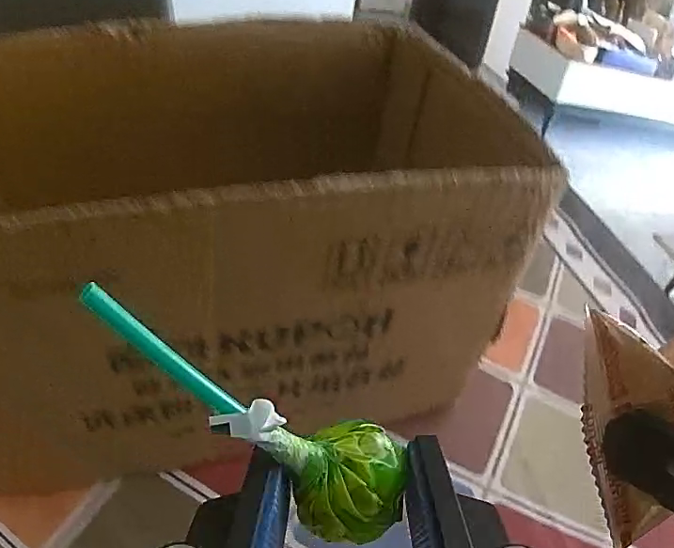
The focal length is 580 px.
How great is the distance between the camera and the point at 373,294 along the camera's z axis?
198 mm

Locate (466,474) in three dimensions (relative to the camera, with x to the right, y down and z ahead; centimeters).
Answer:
(6.3, 9.8, 26.6)

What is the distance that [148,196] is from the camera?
0.999 ft

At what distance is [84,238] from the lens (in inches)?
5.57

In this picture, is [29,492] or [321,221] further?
[29,492]

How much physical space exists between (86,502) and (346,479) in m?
0.179

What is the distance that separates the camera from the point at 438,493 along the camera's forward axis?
91mm

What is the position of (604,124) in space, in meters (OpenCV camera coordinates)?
(1.316, -0.753, 2.576)

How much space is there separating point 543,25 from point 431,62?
90.89 inches

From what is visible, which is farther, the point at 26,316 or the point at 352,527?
the point at 26,316

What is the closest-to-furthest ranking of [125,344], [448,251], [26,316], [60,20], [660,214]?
[26,316] < [125,344] < [448,251] < [60,20] < [660,214]

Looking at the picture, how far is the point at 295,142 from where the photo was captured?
31.5 cm

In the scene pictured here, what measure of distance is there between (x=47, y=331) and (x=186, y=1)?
1307 millimetres

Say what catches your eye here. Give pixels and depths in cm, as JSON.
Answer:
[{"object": "open cardboard box", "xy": [203, 250], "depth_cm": 15.9}, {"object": "lollipop", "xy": [353, 482], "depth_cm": 10.0}]

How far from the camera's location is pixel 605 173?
2.199m

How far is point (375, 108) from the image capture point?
1.033 ft

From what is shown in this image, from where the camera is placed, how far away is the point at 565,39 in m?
2.054
